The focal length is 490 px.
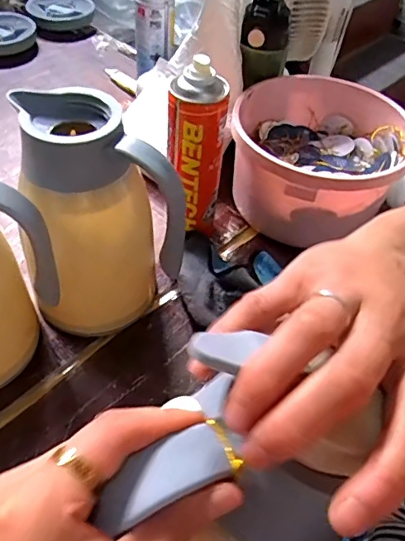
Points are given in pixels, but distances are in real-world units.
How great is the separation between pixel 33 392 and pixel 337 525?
387 mm

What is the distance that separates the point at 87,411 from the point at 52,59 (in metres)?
0.707

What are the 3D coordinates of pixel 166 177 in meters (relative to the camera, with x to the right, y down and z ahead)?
(-0.030, -0.077, 0.403)

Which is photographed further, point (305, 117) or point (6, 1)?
point (6, 1)

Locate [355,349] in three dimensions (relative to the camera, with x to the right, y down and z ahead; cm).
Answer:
(5.9, 3.0, 19.2)

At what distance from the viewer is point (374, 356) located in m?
0.193

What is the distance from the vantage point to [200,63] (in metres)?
0.485

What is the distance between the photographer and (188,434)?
0.211 metres

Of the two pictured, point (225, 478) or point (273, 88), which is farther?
point (273, 88)

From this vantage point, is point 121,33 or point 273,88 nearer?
point 273,88

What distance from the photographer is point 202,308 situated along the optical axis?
0.547 meters

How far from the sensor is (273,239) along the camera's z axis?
649 millimetres

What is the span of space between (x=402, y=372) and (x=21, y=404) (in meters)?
0.389

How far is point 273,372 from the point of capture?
0.186 m

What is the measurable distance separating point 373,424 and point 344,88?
578 millimetres

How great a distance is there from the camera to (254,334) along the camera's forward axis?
0.216 m

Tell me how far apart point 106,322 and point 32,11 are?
32.29 inches

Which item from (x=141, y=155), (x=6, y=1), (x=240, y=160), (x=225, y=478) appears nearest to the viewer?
(x=225, y=478)

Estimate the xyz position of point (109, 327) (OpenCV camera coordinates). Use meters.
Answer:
(-0.103, 0.063, 0.544)

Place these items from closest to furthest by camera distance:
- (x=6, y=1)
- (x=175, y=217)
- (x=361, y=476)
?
(x=361, y=476) → (x=175, y=217) → (x=6, y=1)

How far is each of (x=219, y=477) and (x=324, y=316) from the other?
7.7 cm

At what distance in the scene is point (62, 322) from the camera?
0.526m

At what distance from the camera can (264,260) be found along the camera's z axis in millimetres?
593
